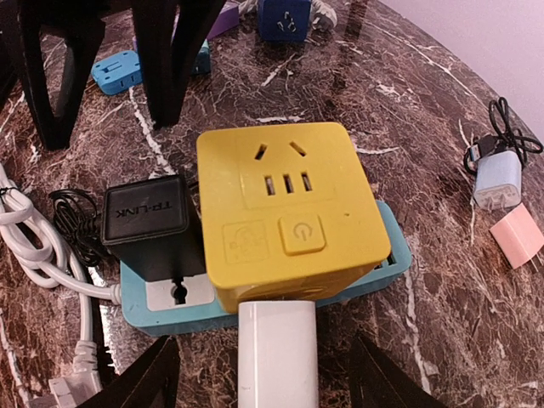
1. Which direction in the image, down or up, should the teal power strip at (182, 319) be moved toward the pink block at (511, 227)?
Up.
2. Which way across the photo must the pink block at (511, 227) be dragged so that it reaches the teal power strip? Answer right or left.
Left.
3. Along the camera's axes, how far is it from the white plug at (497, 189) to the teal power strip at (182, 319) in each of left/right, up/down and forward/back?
Left: 9.0 in, then down: 2.6 in, then back: 2.3 in.
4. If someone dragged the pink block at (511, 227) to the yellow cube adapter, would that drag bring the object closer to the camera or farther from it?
Closer.
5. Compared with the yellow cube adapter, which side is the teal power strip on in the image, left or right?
Left.
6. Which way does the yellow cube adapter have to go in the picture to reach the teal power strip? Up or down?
Down.
